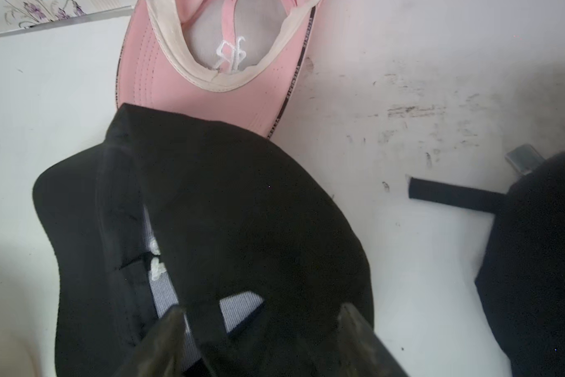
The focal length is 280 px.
the pink cap @ (222, 22) left-right offset (mm)	left: 37
the upturned black cap @ (243, 193) fingertip range (mm)	56
the pink cap @ (222, 22) camera range (mm)	287
